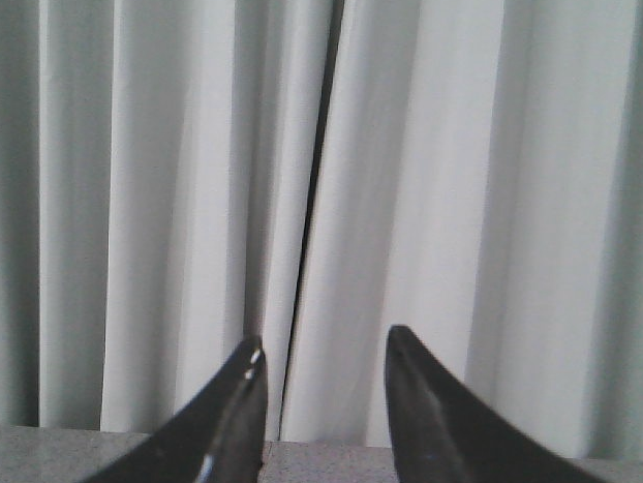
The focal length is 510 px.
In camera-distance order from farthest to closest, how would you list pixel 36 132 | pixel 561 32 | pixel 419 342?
1. pixel 36 132
2. pixel 561 32
3. pixel 419 342

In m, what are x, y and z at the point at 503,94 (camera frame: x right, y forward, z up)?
(0.223, 0.622, 0.180)

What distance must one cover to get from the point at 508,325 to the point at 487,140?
26.0 centimetres

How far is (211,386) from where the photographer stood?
0.089 metres

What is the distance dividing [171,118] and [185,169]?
0.225 ft

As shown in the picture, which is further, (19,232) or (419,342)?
(19,232)

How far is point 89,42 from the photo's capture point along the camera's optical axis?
0.641 meters

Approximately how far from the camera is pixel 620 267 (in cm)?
67.0

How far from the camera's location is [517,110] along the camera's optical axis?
0.647 meters

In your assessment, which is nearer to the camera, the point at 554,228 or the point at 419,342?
the point at 419,342

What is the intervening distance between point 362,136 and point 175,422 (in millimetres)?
590

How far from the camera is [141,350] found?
0.695 meters

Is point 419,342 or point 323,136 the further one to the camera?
point 323,136

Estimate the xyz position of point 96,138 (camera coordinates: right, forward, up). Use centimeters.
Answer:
(-29.5, 66.9, 13.6)

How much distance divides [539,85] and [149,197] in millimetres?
520

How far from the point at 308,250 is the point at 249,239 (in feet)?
0.266

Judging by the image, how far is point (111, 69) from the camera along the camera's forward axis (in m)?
0.648

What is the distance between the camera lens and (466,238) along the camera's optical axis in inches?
25.47

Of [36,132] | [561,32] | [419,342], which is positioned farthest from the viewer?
[36,132]

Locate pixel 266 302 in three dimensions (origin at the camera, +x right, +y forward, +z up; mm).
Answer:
(-72, 666, -80)

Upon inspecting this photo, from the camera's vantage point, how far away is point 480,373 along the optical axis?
69.4cm

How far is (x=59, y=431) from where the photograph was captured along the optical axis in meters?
0.680

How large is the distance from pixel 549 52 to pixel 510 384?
0.442 meters
